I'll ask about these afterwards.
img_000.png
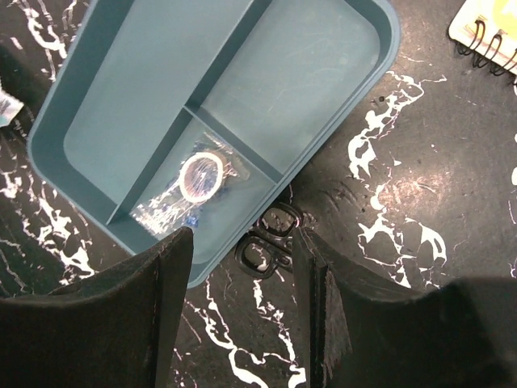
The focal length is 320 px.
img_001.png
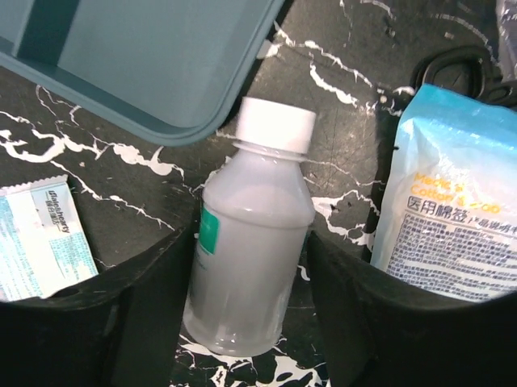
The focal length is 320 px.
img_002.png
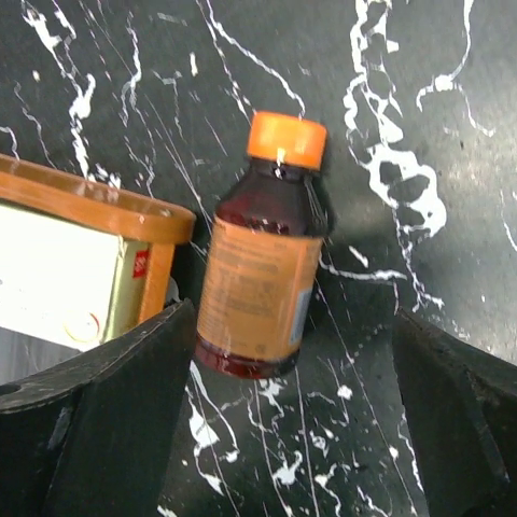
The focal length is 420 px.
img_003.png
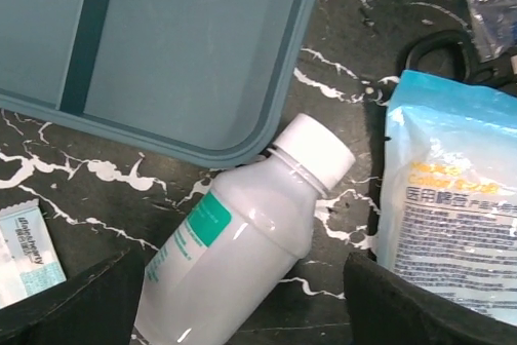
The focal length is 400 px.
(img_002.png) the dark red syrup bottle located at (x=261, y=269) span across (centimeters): 4.2
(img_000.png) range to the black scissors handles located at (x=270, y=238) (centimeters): 22.7
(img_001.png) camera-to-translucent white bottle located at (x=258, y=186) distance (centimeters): 11.1
